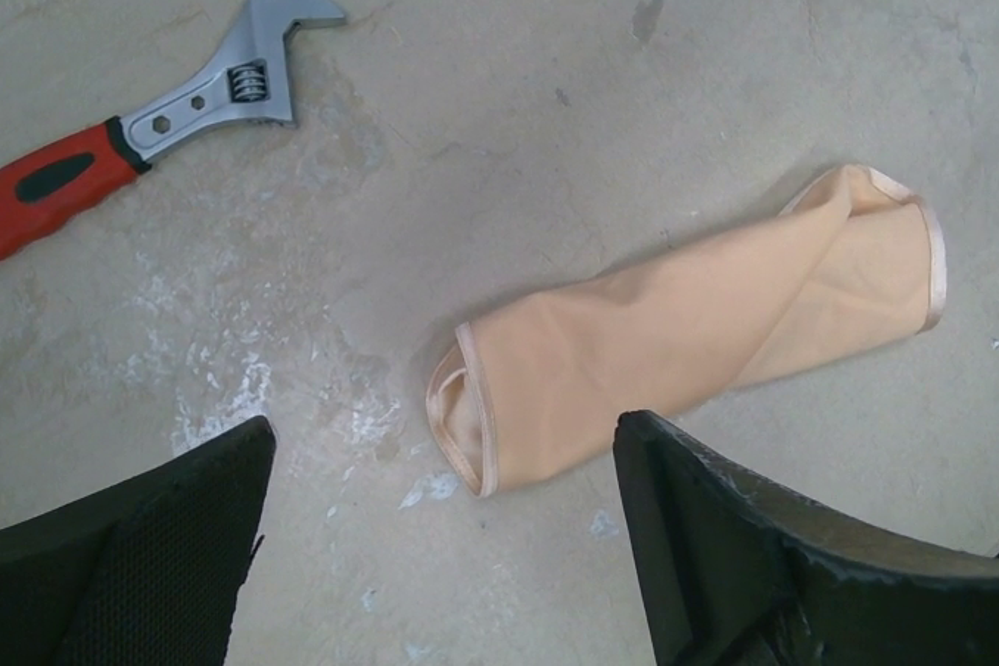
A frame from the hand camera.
Prompt: Teleop here, how wide is the cloth at (814, 283) so I can set the jaws in metres? Digits only.
Response: 0.075

Prompt: What's the overall length of the cloth at (814, 283) in metres? Digits only.
Response: 0.284

Prompt: What's the camera depth reading for the wrench at (24, 201) in metres? Digits only.
Response: 0.300

